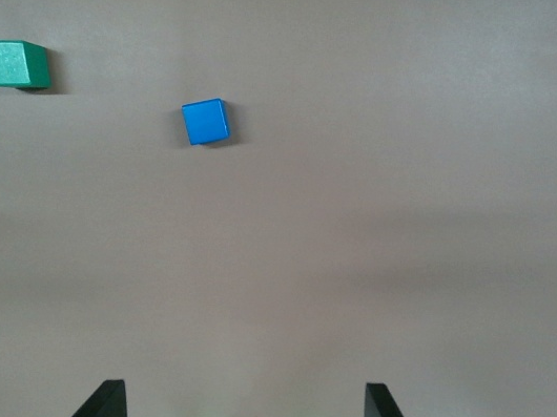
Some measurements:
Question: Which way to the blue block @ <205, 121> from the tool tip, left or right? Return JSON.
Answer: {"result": "left"}

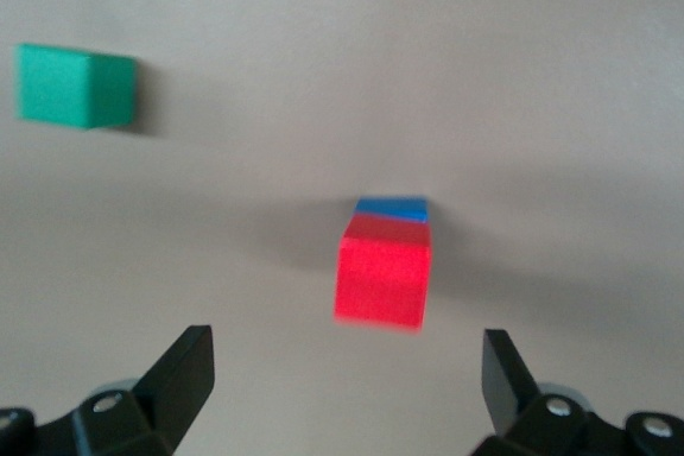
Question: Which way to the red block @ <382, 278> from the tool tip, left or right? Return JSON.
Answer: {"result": "right"}

